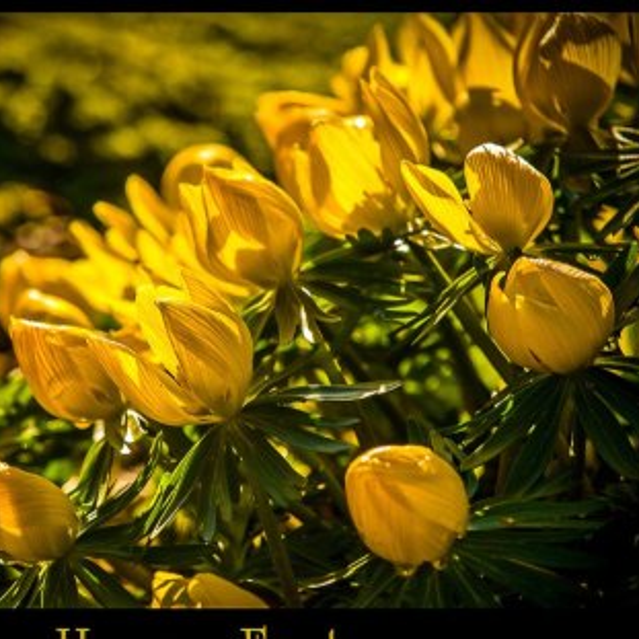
Q1. How long is it, the green leaf at (327, 393) (m)?
A1. 0.027

Q2. For a two-finger grasp, how wide is the yellow flower bud at (183, 356) (m)?
A2. 0.030

